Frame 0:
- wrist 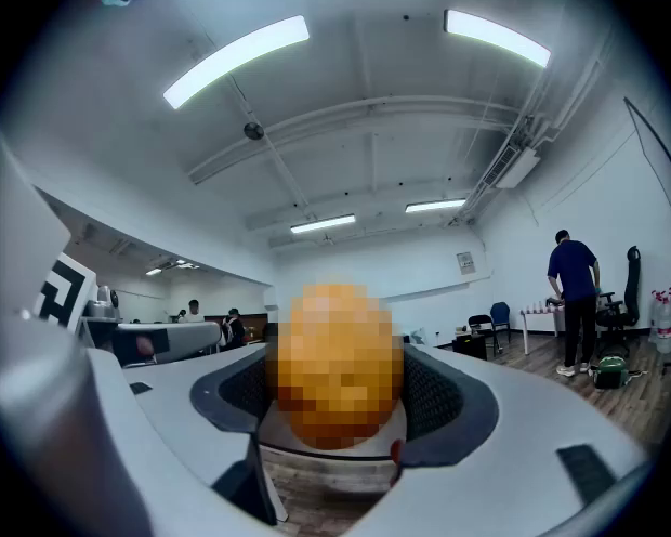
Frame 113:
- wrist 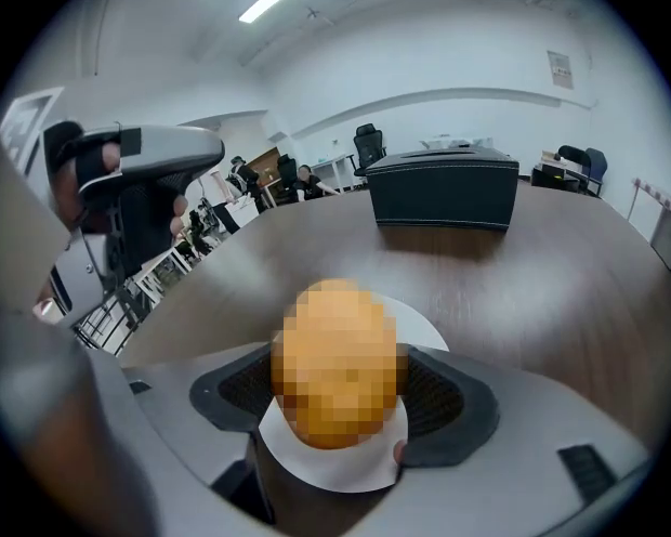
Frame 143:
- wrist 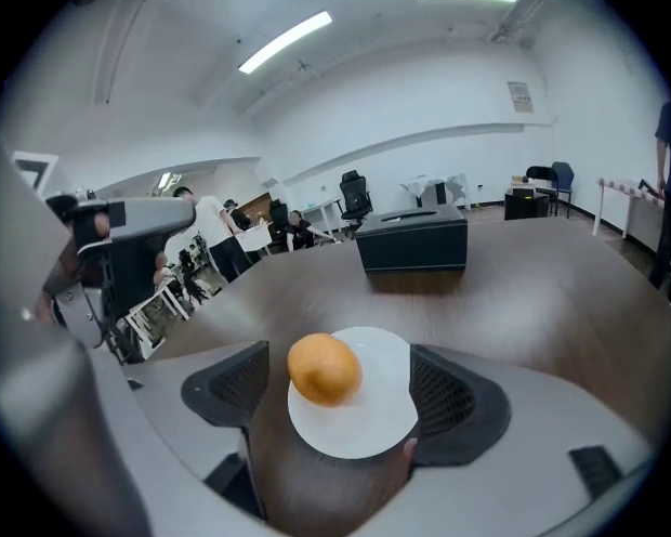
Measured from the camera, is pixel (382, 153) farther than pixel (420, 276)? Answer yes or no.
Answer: Yes.
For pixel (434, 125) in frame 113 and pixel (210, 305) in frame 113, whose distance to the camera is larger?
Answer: pixel (434, 125) in frame 113
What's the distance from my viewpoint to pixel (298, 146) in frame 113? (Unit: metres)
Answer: 3.15
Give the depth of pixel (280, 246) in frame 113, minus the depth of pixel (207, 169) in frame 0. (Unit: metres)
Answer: -1.74
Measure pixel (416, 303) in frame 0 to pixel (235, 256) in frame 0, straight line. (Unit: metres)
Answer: 4.48
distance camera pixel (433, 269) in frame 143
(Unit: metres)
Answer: 0.29
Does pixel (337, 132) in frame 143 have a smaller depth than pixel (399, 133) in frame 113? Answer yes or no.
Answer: No.
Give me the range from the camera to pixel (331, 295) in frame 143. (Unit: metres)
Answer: 0.35
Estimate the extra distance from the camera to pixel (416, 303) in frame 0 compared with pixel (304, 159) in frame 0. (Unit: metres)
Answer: 1.53
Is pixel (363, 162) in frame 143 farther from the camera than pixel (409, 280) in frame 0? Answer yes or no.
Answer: No.
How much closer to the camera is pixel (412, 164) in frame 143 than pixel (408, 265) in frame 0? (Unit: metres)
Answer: 1.58
